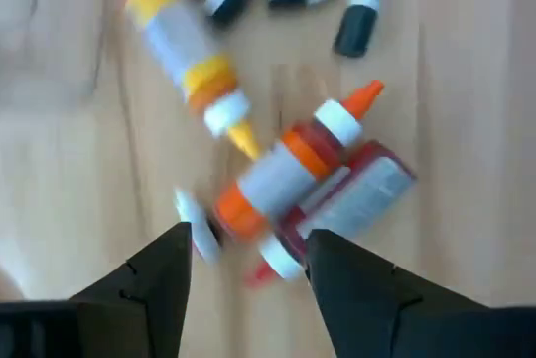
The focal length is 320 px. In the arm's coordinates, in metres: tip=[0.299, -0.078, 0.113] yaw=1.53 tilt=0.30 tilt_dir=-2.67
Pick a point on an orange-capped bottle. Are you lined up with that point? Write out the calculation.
Orange-capped bottle: pixel (285, 179)
Spot straight below the gripper: (261, 203)
Offset right in the picture ≈ 0.013 m
Offset up in the picture ≈ 0.014 m
Picture right, in the arm's axes = (cos(yaw), sin(yaw)) = (cos(1.53), sin(1.53)) = (0.041, 0.999)
Picture up, in the arm's axes = (-sin(yaw), cos(yaw)) = (-0.999, 0.041)
Move = offset right × picture right + offset up × picture up = 0.013 × (0.041, 0.999) + 0.014 × (-0.999, 0.041) = (-0.013, 0.014) m
New position = tip + move = (0.299, -0.078) + (-0.013, 0.014) = (0.286, -0.064) m
Distance to move = √((-0.013)² + 0.014²) = 0.019 m
Lined up (within 0.02 m)? 0.019 < 0.02, so yes
